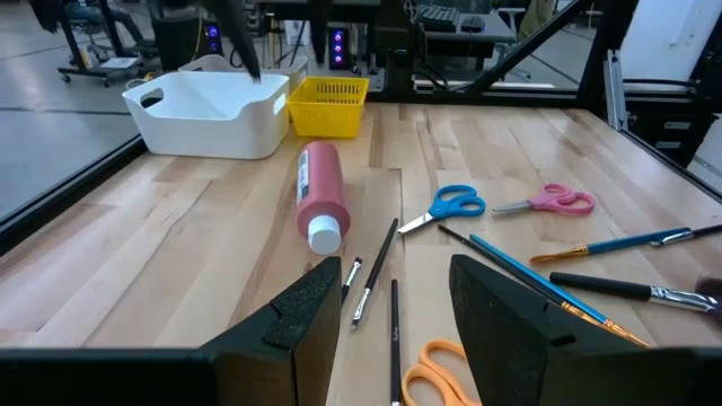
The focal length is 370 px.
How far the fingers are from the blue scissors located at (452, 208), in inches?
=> Close to 11.7in.
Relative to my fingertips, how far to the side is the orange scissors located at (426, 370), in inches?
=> It comes to 1.2in right.
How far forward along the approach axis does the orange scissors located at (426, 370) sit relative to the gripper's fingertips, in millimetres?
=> 87mm or so.
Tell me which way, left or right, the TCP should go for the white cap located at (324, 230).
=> I'd say left.
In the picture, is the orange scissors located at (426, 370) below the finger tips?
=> Yes.
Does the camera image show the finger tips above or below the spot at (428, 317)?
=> In the camera image, the finger tips are above the spot at (428, 317).
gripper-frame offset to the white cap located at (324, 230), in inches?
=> It's 1.7in left, 2.6in down and 7.2in forward in the gripper's frame.
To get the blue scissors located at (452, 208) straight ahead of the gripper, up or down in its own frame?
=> Move down.
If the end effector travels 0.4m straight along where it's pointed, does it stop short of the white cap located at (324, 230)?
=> No
